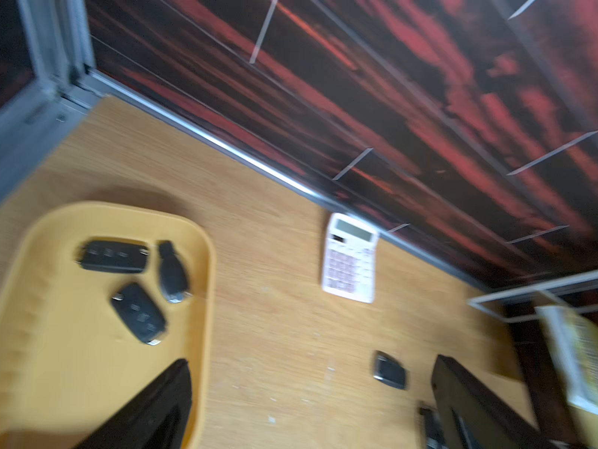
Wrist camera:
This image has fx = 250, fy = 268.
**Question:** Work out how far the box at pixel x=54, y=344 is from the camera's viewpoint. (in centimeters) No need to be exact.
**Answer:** 26 centimeters.

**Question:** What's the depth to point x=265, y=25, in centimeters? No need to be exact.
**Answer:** Roughly 32 centimeters from the viewpoint.

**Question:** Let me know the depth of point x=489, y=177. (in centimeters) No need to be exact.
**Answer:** About 45 centimeters.

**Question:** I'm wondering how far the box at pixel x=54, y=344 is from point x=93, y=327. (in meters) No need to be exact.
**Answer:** ~0.03 meters

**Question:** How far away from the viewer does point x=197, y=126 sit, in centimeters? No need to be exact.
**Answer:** 46 centimeters, roughly.

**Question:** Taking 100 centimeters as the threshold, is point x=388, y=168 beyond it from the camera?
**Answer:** no

